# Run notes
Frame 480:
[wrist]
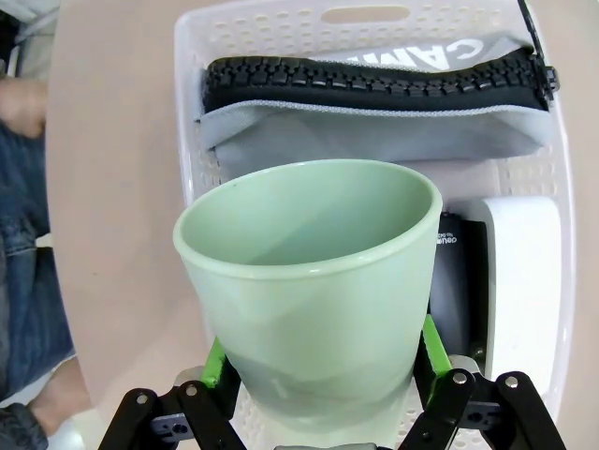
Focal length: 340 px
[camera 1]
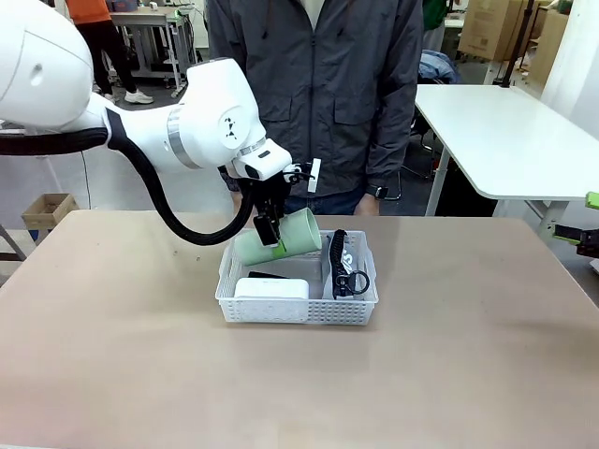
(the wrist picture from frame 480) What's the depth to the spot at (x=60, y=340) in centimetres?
31 cm.
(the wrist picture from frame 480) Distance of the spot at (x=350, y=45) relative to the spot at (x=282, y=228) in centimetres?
14 cm.
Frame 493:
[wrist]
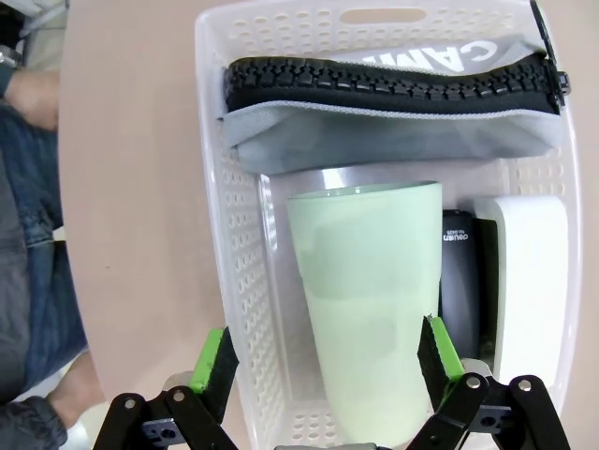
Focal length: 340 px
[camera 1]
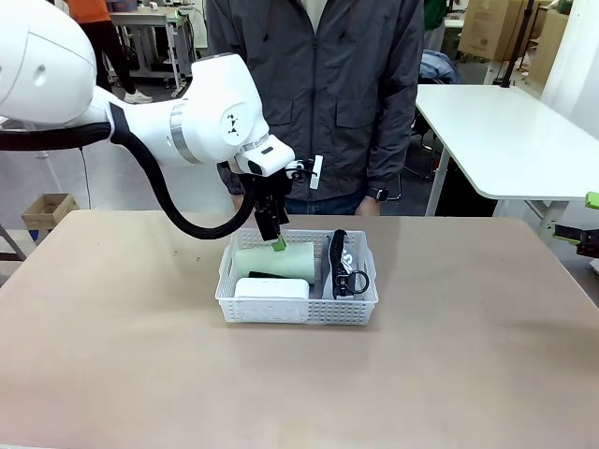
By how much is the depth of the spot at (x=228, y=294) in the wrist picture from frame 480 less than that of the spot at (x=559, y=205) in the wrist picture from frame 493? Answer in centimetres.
8 cm.
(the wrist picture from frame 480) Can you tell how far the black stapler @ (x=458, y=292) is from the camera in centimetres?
19 cm.
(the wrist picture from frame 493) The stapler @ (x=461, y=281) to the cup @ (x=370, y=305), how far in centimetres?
8 cm.
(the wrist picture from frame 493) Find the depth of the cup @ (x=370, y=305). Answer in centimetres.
15 cm.
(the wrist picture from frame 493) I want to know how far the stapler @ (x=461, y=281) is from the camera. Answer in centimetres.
19 cm.
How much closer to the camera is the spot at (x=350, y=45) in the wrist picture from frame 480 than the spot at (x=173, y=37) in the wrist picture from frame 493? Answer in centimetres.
3 cm.
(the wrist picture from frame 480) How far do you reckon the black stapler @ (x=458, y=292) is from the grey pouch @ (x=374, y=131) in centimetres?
11 cm.
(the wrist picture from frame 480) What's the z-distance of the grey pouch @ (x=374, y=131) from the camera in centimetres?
15 cm.
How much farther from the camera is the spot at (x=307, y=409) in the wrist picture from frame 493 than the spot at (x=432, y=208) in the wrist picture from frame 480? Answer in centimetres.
15 cm.
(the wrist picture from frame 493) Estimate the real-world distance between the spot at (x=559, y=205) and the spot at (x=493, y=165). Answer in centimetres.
7 cm.
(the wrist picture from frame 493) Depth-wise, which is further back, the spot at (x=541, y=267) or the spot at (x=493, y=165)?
The spot at (x=493, y=165).
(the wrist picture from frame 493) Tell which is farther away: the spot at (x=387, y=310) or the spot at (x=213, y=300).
The spot at (x=213, y=300).
